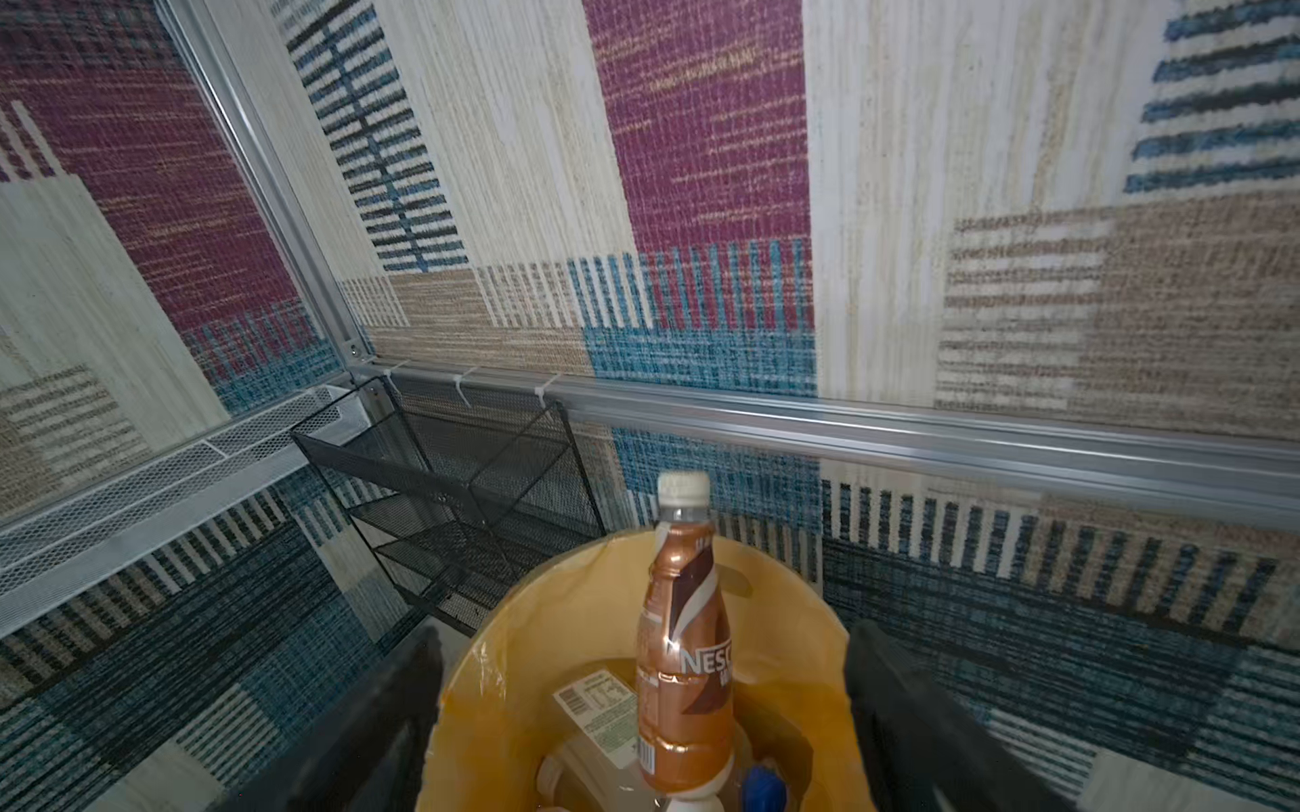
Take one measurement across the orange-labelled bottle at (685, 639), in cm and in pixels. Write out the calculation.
Real span ≈ 5.0 cm
Edges: (637, 641), (730, 639)
Span in pixels = sqrt((730 - 637)^2 + (641 - 639)^2) = 93 px
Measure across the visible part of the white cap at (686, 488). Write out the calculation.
Real span ≈ 2.8 cm
Edges: (658, 490), (709, 488)
Span in pixels = sqrt((709 - 658)^2 + (490 - 488)^2) = 51 px
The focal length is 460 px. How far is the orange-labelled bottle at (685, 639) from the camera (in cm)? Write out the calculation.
Depth = focal length * real span / span in pixels = 460 * 5.0 / 93 = 24.7 cm
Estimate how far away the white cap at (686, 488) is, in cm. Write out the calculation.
Depth = focal length * real span / span in pixels = 460 * 2.8 / 51 = 25.3 cm
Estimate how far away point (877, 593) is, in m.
0.409
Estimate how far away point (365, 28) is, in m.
0.381
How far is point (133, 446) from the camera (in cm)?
49.5
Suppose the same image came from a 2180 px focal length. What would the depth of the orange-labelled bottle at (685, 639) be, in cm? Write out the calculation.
Depth = focal length * real span / span in pixels = 2180 * 5.0 / 93 = 117.2 cm
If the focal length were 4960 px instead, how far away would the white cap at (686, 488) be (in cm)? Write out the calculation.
Depth = focal length * real span / span in pixels = 4960 * 2.8 / 51 = 272.3 cm
